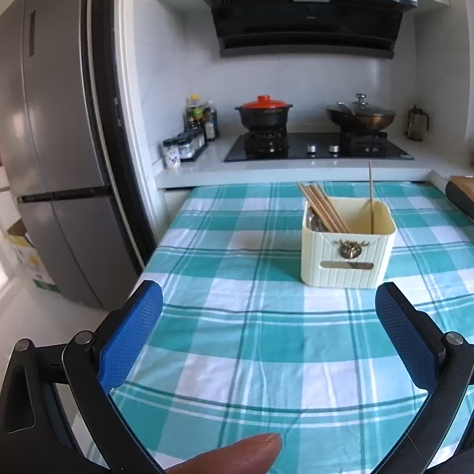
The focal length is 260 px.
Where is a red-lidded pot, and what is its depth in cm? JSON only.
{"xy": [263, 113], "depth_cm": 99.2}
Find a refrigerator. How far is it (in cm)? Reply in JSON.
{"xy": [66, 160], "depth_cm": 78.7}
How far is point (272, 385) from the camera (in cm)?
29.8
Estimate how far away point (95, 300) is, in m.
1.208
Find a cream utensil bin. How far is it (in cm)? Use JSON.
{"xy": [325, 268], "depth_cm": 43.8}
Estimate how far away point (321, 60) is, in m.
1.161
